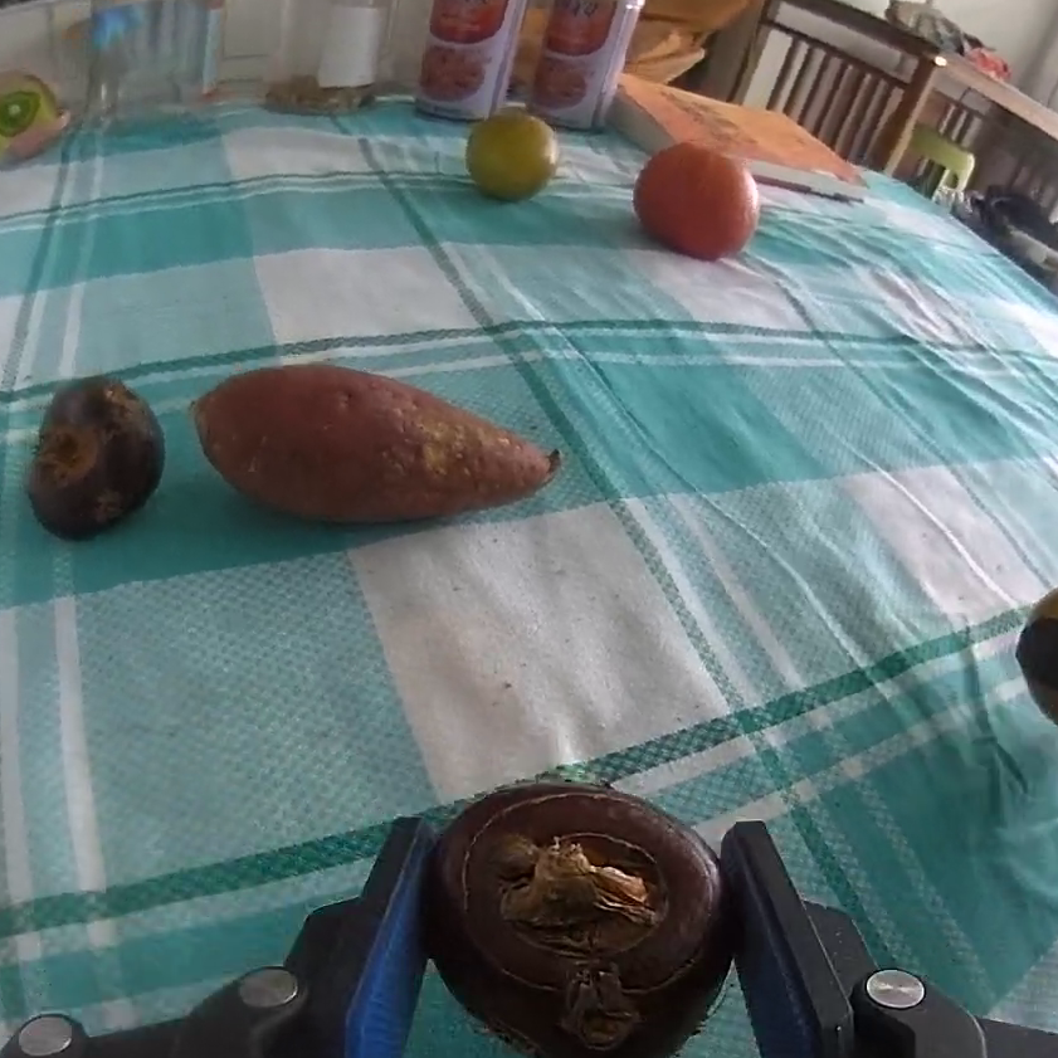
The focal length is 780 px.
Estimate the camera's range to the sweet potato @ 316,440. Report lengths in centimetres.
17.4cm.

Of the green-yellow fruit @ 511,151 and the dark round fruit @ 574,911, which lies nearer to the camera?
The dark round fruit.

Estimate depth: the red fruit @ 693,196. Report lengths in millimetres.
344mm.

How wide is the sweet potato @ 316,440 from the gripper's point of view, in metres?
0.037m.

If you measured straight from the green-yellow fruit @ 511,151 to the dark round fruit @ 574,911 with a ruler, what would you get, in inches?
14.8in.

